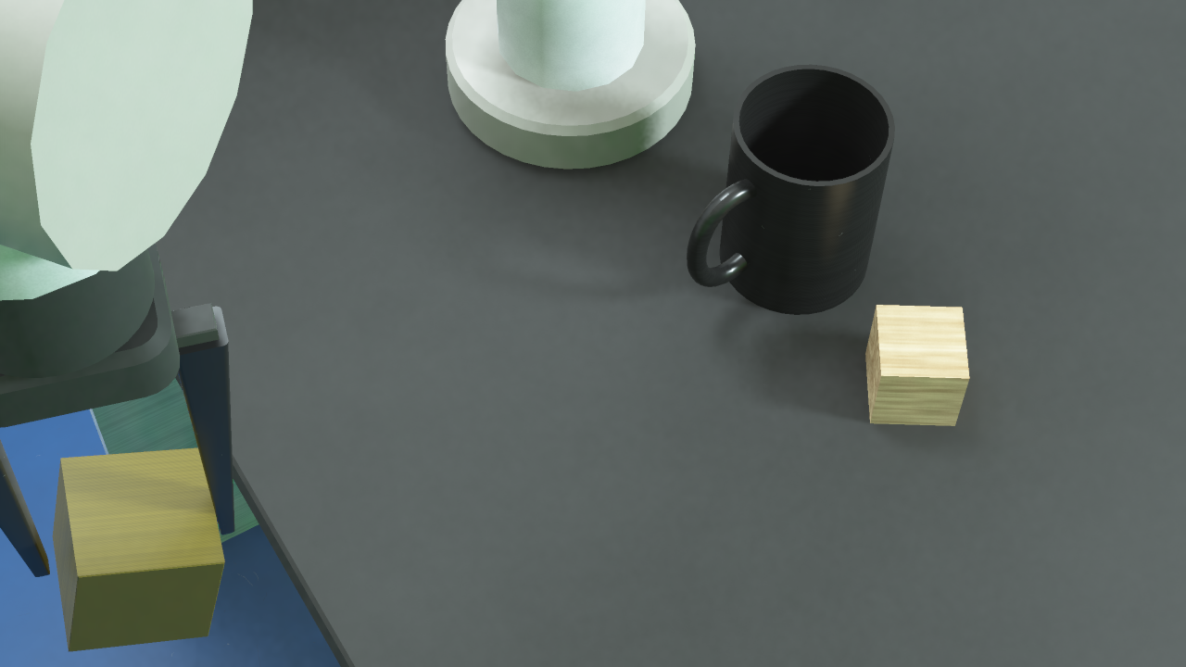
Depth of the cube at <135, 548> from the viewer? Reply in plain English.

Somewhere near 67.9 cm.

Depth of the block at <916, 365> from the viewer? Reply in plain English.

Somewhere near 92.7 cm.

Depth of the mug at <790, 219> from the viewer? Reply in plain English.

Somewhere near 93.5 cm.

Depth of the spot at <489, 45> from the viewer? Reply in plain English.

Somewhere near 105.8 cm.

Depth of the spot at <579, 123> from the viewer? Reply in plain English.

Somewhere near 102.6 cm.

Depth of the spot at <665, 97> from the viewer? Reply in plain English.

Somewhere near 104.0 cm.

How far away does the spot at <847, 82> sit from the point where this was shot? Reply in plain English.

95.6 cm or so.

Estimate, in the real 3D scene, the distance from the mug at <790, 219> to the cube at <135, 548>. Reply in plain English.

About 38.7 cm apart.

